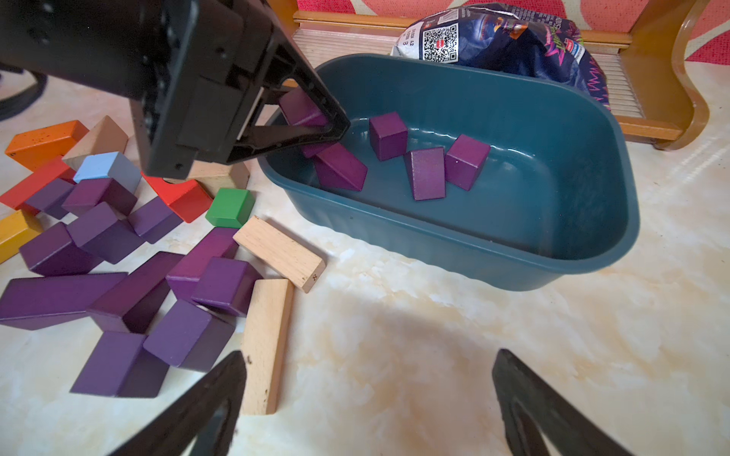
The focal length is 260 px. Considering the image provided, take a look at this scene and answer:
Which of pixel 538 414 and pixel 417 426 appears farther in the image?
pixel 417 426

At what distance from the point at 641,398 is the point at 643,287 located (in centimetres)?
7.3

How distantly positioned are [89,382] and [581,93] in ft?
1.214

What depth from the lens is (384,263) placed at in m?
0.204

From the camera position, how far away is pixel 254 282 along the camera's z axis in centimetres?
18.6

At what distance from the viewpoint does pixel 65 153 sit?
268mm

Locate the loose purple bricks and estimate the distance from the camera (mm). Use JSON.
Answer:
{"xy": [114, 233], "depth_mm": 203}

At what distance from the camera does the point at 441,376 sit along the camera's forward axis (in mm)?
161

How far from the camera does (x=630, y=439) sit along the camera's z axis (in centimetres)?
14.1

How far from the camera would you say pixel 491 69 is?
0.244m

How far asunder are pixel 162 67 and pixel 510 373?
0.533ft

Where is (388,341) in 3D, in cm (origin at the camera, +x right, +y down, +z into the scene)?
(1.4, 7.7, 17.3)

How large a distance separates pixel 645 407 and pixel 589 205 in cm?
11.5

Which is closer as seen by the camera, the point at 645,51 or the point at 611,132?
the point at 611,132

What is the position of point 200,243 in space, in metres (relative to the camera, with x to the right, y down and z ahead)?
(-0.136, 0.018, 0.209)

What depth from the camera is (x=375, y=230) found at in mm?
177

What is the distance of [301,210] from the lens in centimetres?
20.4

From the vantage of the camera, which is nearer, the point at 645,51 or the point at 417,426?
the point at 417,426
